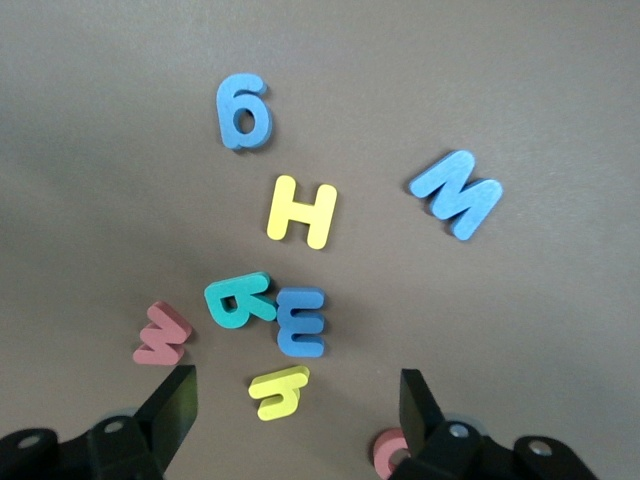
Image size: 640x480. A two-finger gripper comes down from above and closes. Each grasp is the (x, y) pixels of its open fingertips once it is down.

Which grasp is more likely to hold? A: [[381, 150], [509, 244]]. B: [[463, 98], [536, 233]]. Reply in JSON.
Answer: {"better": "A", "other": "slips"}

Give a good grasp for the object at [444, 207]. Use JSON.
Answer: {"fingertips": [[415, 230], [498, 151]]}

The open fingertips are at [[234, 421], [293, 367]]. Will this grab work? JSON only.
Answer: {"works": false, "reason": "finger_hits_object"}

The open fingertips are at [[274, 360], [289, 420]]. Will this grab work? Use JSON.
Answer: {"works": true}

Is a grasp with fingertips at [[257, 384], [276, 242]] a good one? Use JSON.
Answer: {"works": false, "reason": "blocked"}

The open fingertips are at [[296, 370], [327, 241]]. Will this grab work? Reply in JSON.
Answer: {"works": false, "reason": "blocked"}

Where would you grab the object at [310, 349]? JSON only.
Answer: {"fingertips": [[186, 292], [346, 325]]}

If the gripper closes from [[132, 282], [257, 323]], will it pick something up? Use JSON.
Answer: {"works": false, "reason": "slips"}

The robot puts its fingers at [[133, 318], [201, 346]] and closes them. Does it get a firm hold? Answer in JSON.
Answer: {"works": true}

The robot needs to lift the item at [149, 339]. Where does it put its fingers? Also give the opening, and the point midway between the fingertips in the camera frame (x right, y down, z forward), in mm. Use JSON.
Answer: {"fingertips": [[120, 306], [210, 363]], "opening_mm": 57, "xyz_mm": [-86, 50, 212]}

